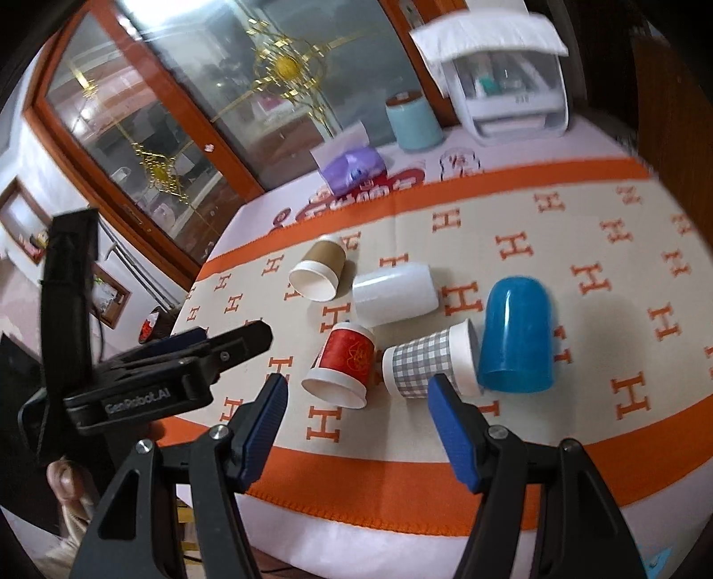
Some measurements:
| the white plastic cup at (x=402, y=292) width, estimated | 64mm. |
| the brown paper cup at (x=313, y=278) width, estimated | 64mm. |
| spatial distance the blue translucent cup at (x=516, y=362) to the white plastic cup at (x=402, y=292) | 146mm. |
| max dimension of the white plastic cup at (x=402, y=292) | 92mm. |
